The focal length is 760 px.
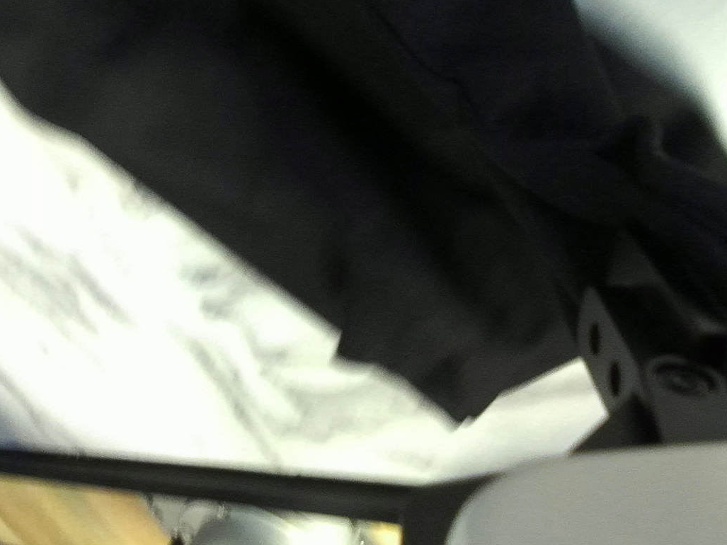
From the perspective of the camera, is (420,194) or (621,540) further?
(420,194)

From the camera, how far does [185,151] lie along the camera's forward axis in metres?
0.258

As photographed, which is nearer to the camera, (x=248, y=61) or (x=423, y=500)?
(x=423, y=500)

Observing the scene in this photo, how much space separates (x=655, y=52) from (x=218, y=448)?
32.5cm

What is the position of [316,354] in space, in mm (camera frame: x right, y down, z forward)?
(-22, 38, 353)

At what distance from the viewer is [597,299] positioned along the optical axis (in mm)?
142

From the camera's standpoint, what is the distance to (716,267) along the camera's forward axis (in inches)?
5.21

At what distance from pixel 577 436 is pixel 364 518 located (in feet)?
0.443

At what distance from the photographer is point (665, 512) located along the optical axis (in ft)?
0.233

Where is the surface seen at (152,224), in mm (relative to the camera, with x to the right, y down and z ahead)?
(-95, -22, 342)

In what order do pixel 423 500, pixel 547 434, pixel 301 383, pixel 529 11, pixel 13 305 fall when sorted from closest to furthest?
pixel 423 500 < pixel 529 11 < pixel 547 434 < pixel 301 383 < pixel 13 305

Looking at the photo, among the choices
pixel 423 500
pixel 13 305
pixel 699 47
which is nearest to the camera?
pixel 423 500

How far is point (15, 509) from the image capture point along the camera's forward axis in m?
0.657

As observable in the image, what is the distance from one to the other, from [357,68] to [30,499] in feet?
1.787

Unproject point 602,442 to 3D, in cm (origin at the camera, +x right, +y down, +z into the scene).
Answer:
(3.2, 2.3, 10.5)

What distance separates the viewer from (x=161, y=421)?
17.61 inches

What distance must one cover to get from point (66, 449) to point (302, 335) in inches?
10.46

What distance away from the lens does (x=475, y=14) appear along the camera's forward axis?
0.617 ft

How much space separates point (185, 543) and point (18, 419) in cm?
14.5

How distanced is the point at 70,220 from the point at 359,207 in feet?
0.591

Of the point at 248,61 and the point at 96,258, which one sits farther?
the point at 96,258

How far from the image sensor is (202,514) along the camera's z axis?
0.502 m

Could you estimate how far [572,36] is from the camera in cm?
18.4
